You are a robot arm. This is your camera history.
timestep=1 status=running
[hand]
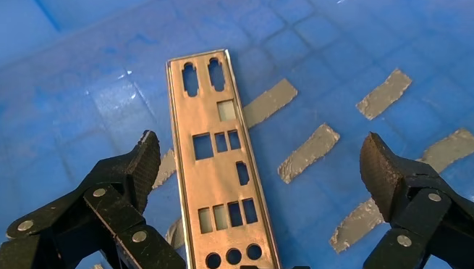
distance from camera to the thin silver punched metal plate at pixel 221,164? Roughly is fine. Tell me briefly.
That's 22 cm.

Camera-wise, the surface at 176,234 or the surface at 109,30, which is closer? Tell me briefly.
The surface at 176,234 is nearer the lens.

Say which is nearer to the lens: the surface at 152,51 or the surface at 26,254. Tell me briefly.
The surface at 26,254, by the look of it.

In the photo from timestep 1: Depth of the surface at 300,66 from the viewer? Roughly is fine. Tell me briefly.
25 cm.

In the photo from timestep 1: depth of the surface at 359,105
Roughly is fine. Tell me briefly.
It's about 23 cm away.

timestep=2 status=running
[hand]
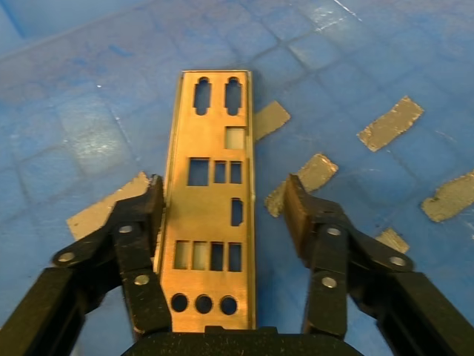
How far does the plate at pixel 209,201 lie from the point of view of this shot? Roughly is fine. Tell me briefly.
Approximately 18 cm.

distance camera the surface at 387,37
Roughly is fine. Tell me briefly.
26 cm.

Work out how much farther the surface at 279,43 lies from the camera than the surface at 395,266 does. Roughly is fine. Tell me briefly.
Around 14 cm deeper.

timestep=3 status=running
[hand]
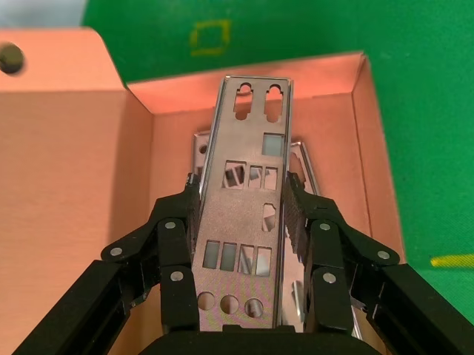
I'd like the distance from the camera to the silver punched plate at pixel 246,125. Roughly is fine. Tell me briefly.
20 cm or so.

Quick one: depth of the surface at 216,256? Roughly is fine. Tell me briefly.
Depth: 16 cm.

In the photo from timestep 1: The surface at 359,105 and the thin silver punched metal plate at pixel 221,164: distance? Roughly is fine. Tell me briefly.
Best guess: 11 cm.

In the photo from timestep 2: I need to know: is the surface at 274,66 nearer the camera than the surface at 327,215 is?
No.

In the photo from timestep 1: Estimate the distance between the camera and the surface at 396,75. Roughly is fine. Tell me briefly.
Close to 24 cm.

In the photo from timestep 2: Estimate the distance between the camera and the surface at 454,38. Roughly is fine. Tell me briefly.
Approximately 26 cm.

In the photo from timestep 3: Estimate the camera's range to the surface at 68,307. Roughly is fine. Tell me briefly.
About 9 cm.

